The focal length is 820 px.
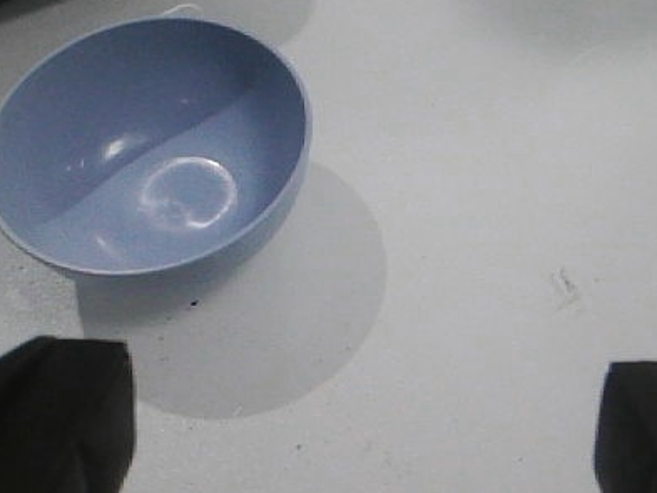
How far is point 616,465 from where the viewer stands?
0.101 meters

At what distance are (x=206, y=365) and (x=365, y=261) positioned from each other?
0.083 metres

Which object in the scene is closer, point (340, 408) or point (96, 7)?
point (340, 408)

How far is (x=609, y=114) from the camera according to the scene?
40.2 cm

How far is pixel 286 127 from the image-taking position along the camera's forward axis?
364 mm

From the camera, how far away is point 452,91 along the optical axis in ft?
1.378

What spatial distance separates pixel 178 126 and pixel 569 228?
19.3cm

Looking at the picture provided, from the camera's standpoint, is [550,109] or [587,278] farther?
[550,109]

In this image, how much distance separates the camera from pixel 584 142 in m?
0.394

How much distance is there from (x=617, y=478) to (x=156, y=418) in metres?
0.266

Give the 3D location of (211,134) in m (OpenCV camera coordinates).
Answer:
(-0.057, -0.055, 0.403)

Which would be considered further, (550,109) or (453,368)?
(550,109)

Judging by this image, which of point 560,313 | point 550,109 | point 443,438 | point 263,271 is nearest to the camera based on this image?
point 443,438

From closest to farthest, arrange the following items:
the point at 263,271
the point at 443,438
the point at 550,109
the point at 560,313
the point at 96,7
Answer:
the point at 443,438, the point at 560,313, the point at 263,271, the point at 550,109, the point at 96,7

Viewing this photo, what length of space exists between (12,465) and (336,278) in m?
0.284

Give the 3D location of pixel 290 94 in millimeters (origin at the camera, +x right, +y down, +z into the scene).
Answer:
(-17, -67, 361)

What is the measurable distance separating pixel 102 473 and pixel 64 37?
0.410m

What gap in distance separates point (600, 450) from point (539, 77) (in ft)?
1.119

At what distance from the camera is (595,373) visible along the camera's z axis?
0.332 metres

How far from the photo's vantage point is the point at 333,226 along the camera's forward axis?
382 mm

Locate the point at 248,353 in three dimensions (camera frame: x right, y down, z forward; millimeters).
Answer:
(-34, 45, 352)

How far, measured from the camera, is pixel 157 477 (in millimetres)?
329

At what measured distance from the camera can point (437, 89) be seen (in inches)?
16.60
